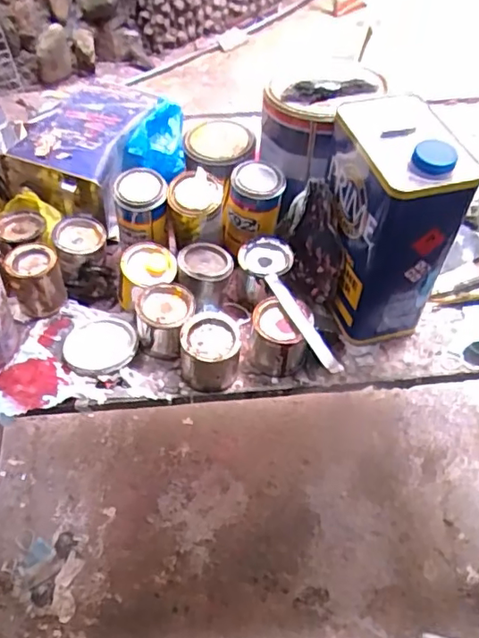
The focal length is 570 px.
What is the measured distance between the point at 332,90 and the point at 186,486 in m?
0.913

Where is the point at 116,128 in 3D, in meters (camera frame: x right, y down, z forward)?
(-0.180, -0.277, 0.837)

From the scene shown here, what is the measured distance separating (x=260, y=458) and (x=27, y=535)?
560 mm

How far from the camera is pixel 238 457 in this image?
134.8 cm

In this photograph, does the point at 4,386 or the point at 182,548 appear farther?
the point at 182,548

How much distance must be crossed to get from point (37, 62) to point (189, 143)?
170.5cm

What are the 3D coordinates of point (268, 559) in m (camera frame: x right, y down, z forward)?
(0.063, 0.524, 1.212)

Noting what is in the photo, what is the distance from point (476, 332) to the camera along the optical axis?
0.786 m

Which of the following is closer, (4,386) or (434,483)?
(4,386)

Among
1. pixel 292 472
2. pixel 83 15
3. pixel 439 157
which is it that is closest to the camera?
pixel 439 157

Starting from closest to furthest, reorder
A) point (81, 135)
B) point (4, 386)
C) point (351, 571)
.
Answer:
point (4, 386), point (81, 135), point (351, 571)

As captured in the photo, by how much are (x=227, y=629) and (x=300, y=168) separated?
35.84 inches

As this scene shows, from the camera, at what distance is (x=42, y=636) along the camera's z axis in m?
1.099

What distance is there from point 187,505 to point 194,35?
1.947 meters

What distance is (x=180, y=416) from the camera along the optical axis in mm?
1395

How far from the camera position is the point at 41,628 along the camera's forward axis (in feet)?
3.632

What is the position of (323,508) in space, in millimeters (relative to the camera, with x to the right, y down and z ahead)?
(190, 434, 1291)

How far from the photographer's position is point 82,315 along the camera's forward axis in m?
0.764

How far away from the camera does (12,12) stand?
6.656ft

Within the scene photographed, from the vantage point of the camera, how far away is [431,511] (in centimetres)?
131.3

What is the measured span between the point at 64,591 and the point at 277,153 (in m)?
0.965

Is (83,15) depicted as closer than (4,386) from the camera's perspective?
No

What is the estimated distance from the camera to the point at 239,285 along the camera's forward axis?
2.620 feet
